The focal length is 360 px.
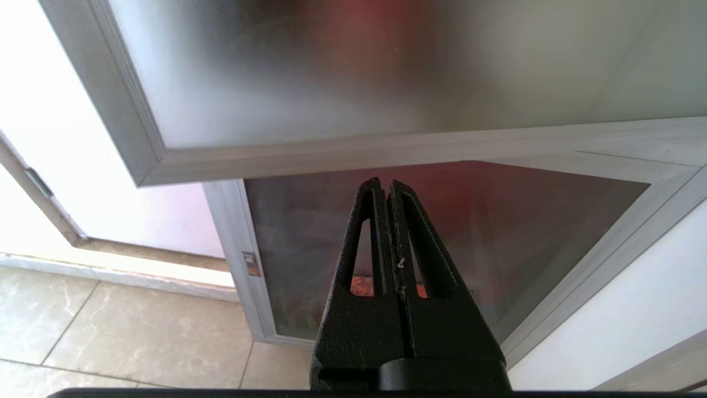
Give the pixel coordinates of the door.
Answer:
(332,67)

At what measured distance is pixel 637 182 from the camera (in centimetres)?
43.7

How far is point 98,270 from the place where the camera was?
1.20 m

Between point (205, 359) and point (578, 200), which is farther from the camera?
point (205, 359)

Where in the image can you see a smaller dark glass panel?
[496,232]

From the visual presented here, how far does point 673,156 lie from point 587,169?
83 mm

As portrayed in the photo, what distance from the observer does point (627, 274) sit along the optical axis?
1.797ft

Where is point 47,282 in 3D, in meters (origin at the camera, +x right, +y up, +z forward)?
(-1.054, -0.286, 1.215)

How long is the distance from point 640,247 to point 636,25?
32.6 centimetres

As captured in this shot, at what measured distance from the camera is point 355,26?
342mm

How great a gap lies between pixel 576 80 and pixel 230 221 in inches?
20.85

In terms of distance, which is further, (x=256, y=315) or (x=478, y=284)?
(x=256, y=315)

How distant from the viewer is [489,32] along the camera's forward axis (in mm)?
340

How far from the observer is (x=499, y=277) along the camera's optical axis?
62.3 centimetres

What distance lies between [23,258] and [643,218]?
1676 millimetres

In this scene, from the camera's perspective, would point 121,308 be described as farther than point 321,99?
Yes

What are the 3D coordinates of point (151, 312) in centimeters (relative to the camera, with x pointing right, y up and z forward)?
(-67.4, -37.1, 117.3)

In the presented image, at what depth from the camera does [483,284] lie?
0.65 meters

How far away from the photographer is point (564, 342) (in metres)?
0.68
